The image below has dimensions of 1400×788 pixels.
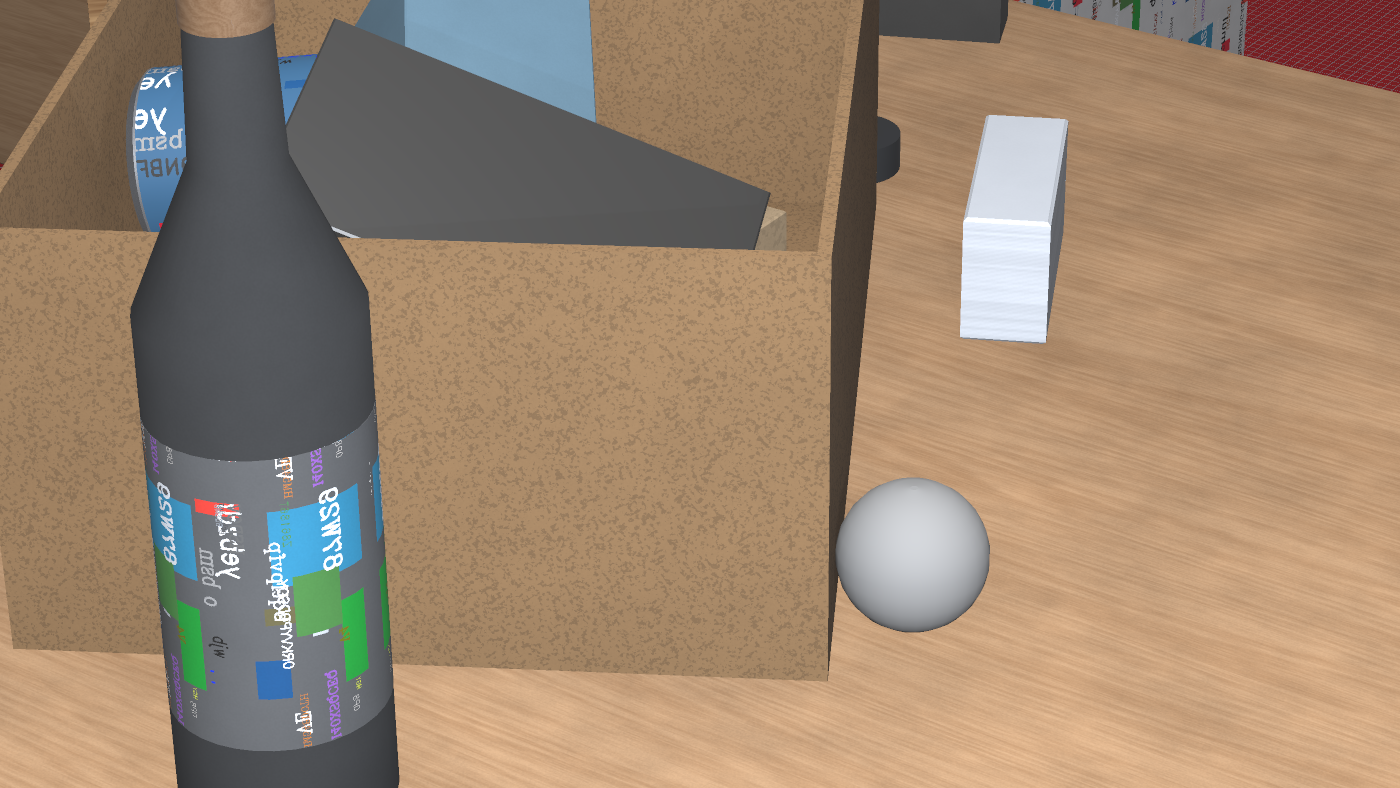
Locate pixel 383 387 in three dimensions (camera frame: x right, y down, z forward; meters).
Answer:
(-0.110, -0.002, 1.195)

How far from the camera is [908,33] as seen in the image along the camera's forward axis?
5.782ft

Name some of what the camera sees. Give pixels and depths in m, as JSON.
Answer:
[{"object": "ball", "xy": [912, 555], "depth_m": 1.231}]

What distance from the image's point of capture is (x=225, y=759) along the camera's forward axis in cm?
113.7

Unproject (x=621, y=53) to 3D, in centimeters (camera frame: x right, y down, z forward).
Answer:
(-3.6, -15.5, 155.6)

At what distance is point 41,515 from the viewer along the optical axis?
4.046 ft

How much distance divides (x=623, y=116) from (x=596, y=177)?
32.0 centimetres

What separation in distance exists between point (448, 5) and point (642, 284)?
0.308 metres

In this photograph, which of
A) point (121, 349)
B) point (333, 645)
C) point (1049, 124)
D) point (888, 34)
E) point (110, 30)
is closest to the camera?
point (333, 645)

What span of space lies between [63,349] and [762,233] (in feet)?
1.227

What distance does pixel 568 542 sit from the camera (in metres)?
1.219

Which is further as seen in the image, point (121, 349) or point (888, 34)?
point (888, 34)

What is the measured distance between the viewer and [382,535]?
3.719 ft

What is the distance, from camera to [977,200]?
1.457 meters

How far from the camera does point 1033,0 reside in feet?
10.142

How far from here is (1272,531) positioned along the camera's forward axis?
1.326 meters

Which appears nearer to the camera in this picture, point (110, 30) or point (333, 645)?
point (333, 645)

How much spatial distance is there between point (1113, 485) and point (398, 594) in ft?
0.988
